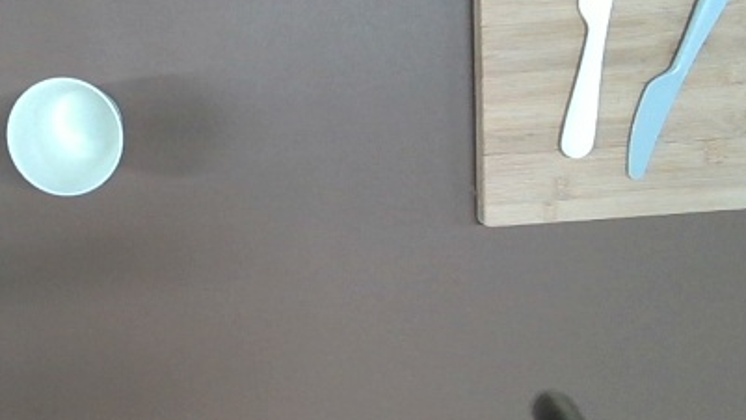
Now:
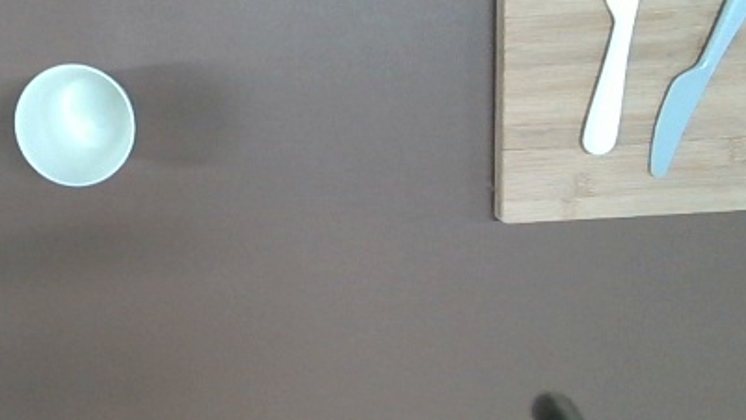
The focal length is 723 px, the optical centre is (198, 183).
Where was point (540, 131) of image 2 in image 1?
[519, 135]
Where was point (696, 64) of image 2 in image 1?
[669, 68]
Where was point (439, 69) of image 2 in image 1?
[420, 78]
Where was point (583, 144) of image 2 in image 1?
[561, 147]
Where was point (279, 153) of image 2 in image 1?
[266, 161]
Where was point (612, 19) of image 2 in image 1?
[586, 26]
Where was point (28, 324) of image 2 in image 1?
[24, 332]
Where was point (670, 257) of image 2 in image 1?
[651, 257]
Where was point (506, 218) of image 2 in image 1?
[489, 221]
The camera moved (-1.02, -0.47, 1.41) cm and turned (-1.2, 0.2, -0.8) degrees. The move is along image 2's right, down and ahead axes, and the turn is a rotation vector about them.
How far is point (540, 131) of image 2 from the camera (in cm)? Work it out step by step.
Same point in image 1: (519, 135)
Lens distortion: small
Corrected for the turn = (519, 135) rotated by (1.2, -0.2, 0.8) degrees = (517, 124)
Disparity in x = 517 - 540 = -23 px
Pixels from centre = 517 - 198 = 319 px
Depth = (focal length * move right - pixels from centre * move ahead) / disparity = (723 * (-1.02) - 319 * 1.41) / (-23) = (-737.46 - 449.79) / (-23) = -1187.25 / (-23) = 51.6 cm
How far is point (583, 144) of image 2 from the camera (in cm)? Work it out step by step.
Same point in image 1: (561, 147)
Lens distortion: small
Corrected for the turn = (561, 147) rotated by (1.2, -0.2, 0.8) degrees = (559, 137)
Disparity in x = 559 - 583 = -24 px
Pixels from centre = 559 - 198 = 361 px
Depth = (focal length * move right - pixels from centre * move ahead) / disparity = (723 * (-1.02) - 361 * 1.41) / (-24) = (-737.46 - 509.01) / (-24) = -1246.47 / (-24) = 51.9 cm
